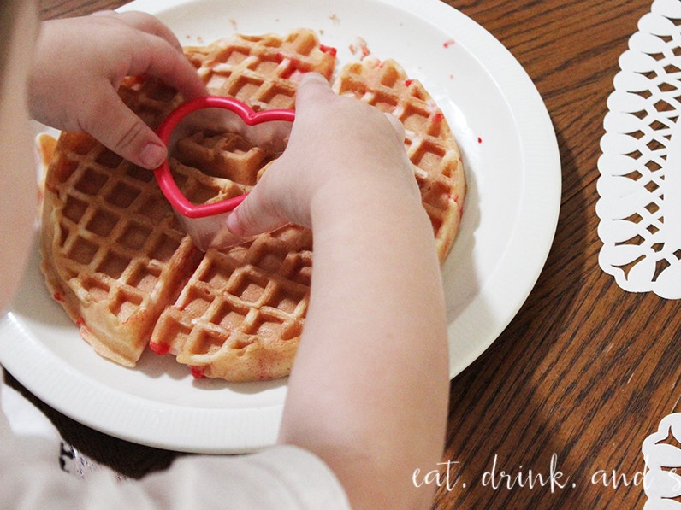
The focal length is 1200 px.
Hey, how wide's the round waffle at pixel x=244, y=279?
=> Approximately 16.7 centimetres
Estimate the camera's range to the round waffle at pixel x=244, y=279.
=> Approximately 47.0 centimetres
What does the red heart-shaped cookie cutter at pixel x=167, y=134 measure across?
=> Approximately 5.0 centimetres
Width of the plastic cookie cutter at pixel x=216, y=126 please.
=> Approximately 5.7 centimetres
